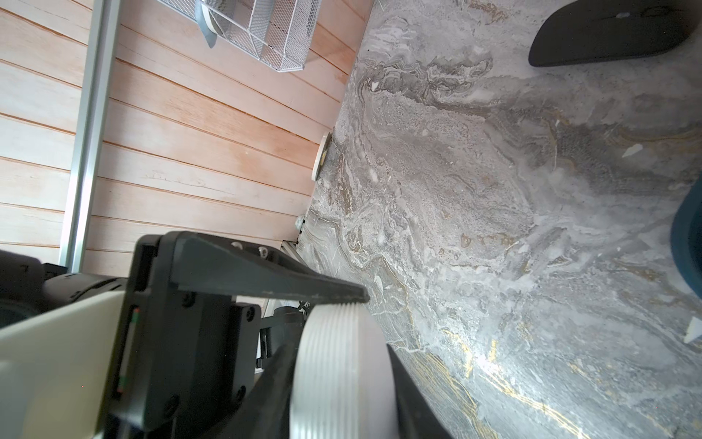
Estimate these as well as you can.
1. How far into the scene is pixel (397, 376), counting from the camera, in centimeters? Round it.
7 cm.
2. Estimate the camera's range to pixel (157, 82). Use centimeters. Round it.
48 cm.
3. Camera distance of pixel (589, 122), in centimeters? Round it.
23 cm.
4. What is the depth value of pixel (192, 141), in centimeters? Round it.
54 cm.
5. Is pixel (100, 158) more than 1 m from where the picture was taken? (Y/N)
N.
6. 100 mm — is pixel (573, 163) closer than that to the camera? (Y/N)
N.
